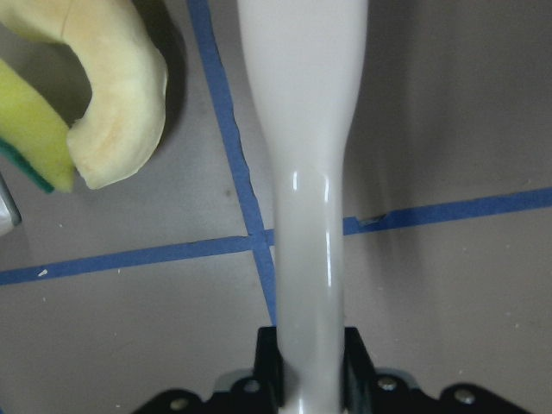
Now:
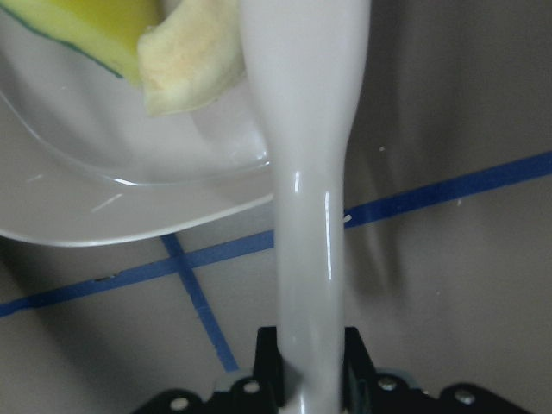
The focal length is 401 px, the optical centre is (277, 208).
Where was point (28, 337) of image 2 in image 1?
out of view
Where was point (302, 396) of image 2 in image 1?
moved
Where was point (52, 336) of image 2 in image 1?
out of view
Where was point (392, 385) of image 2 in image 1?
on the gripper
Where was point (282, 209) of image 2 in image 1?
moved
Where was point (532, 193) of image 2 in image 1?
[168, 271]
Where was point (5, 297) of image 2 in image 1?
out of view
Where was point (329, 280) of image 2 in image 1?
moved
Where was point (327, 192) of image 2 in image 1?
moved
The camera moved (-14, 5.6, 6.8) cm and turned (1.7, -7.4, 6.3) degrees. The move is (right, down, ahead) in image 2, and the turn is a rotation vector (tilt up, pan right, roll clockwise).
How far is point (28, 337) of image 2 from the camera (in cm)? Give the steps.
In image 1: out of view, so can't triangulate
Estimated depth ≈ 28.3 cm
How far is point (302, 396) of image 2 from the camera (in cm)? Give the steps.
In image 1: it moved, so can't triangulate
Estimated depth ≈ 13.3 cm
